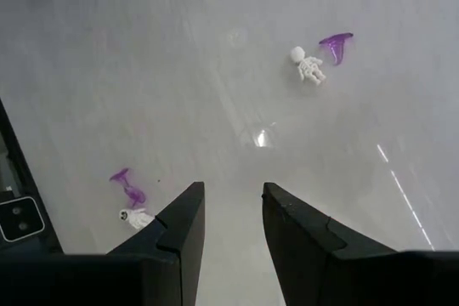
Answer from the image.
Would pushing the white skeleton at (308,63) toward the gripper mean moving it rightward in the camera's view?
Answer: No.
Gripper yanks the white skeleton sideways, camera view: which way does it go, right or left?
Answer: Left.
